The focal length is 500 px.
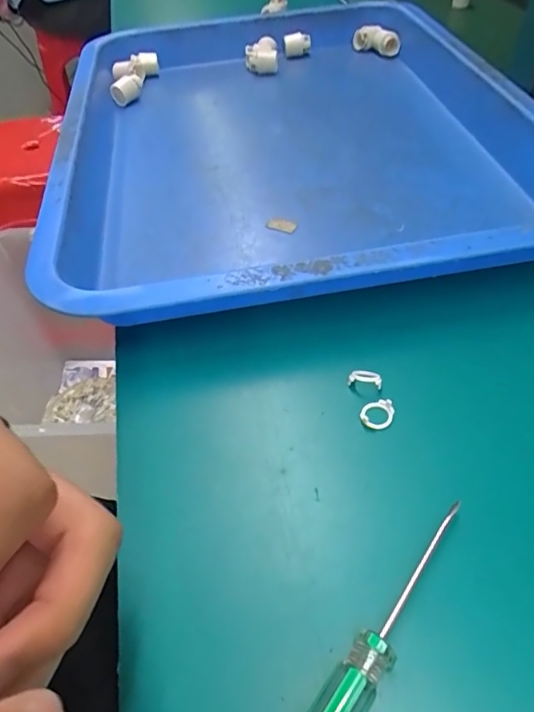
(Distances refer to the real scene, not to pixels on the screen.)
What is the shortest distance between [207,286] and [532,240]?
6.47 inches

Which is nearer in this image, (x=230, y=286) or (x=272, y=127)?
(x=230, y=286)

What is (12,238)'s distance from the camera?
1.00m

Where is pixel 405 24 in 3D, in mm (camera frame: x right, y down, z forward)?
(150, -358, 545)

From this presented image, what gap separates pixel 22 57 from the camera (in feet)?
6.14

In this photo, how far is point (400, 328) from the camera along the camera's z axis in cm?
29.7

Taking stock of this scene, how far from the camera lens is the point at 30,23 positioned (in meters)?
1.77

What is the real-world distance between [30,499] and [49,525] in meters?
0.02

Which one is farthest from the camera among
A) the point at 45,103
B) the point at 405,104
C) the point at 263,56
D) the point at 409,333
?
the point at 45,103

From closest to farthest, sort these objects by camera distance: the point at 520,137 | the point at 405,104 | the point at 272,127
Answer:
the point at 520,137 → the point at 405,104 → the point at 272,127

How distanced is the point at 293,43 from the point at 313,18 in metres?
0.04

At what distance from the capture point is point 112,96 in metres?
0.49

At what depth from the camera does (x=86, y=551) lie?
0.485 ft

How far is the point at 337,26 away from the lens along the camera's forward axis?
53.9 cm

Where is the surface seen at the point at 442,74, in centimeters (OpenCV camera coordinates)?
(17.7, -28.3, 50.8)

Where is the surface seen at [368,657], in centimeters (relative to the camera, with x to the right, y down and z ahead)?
(3.3, 9.8, 16.4)

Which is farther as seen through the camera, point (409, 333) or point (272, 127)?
point (272, 127)

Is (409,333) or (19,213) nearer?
(409,333)

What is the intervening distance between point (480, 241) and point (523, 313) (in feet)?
0.20

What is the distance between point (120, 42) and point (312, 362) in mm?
441

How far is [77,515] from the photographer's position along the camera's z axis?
155 millimetres

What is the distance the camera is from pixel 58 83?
193.2 cm

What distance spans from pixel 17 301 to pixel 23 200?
229mm
